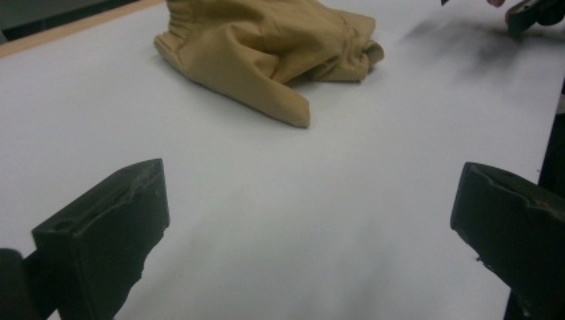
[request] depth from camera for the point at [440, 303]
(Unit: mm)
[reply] 146 millimeters.
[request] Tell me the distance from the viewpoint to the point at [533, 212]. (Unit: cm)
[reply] 6.4 centimeters.
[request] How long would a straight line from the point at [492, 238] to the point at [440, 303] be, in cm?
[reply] 9.2 centimeters.
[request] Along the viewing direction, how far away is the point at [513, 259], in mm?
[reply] 70 millimeters.
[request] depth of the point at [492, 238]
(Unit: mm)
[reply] 75 millimeters.
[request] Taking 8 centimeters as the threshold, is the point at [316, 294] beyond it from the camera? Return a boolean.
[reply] True
